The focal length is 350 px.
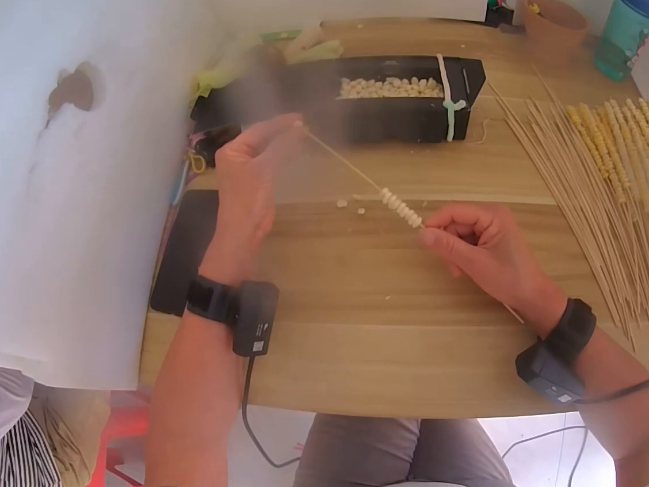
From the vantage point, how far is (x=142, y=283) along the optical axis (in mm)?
405

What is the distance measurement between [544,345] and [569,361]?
0.03 metres

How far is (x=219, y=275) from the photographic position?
1.058 feet

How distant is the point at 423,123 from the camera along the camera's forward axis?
0.38 metres

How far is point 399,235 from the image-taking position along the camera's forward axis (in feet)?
1.22

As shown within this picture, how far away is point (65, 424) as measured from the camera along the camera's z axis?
0.57 meters

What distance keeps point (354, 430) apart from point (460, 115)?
1.321ft

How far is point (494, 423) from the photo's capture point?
3.063 ft

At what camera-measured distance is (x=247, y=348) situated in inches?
12.17

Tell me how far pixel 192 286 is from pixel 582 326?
36.2 cm

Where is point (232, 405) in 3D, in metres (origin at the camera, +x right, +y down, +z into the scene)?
(-0.094, 0.160, 0.317)

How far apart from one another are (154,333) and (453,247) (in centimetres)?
35.5

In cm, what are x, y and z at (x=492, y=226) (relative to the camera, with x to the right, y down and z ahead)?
(14.1, -1.7, 27.4)

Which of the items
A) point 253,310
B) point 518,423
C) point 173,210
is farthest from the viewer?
point 518,423

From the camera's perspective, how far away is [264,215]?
1.116 ft

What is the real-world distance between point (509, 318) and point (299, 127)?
28.9 cm

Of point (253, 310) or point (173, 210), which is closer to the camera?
point (253, 310)

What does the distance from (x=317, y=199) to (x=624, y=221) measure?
1.253 feet

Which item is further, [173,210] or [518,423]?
[518,423]

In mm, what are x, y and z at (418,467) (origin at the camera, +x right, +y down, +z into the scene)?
(132, 313, 410)

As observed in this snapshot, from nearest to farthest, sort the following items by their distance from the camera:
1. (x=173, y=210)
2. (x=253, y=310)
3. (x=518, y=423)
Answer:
(x=253, y=310)
(x=173, y=210)
(x=518, y=423)

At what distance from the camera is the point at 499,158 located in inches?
15.18
